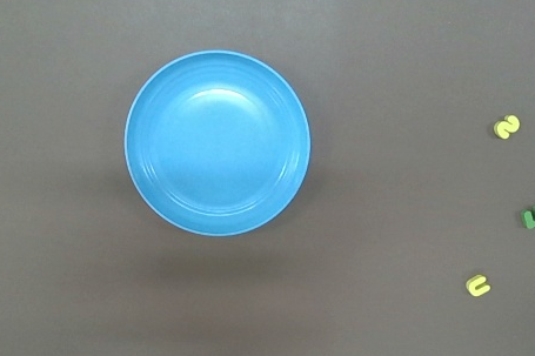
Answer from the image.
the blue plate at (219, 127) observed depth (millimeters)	496
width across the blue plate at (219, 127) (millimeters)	197
